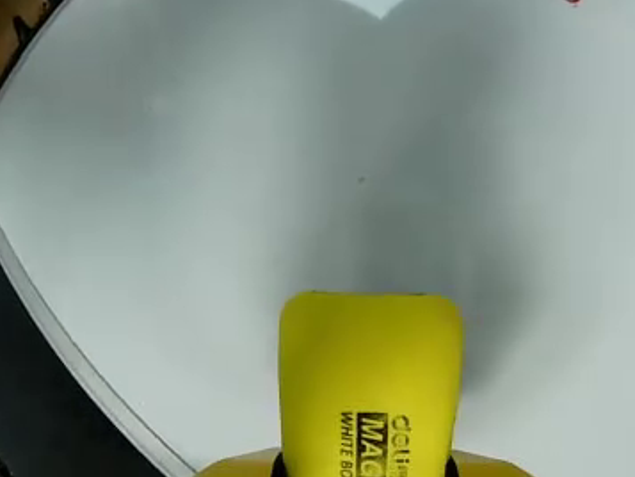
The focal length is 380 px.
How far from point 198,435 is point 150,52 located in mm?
207

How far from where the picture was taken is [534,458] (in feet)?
0.418

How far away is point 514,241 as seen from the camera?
141 millimetres

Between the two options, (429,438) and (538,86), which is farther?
(538,86)

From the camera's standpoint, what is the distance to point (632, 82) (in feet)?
0.445

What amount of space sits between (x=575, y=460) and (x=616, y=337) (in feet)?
0.207

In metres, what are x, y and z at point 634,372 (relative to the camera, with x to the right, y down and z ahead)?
(0.150, 0.059, 0.122)

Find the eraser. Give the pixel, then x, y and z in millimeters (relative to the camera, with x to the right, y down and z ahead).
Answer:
[370,392], at (12, 36, 81)

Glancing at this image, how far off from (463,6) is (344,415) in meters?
0.191

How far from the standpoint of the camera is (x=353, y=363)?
0.083 meters

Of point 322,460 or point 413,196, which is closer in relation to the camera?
point 322,460

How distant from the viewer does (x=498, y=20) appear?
152 mm

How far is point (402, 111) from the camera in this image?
15.4 centimetres

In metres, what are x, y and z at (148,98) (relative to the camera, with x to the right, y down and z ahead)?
(-0.092, -0.077, 0.179)

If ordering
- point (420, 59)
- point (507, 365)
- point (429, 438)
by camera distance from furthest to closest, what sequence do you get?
point (420, 59), point (507, 365), point (429, 438)

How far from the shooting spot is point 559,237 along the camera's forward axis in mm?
137

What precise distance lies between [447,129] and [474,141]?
13mm

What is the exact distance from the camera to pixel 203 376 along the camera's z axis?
0.158 meters
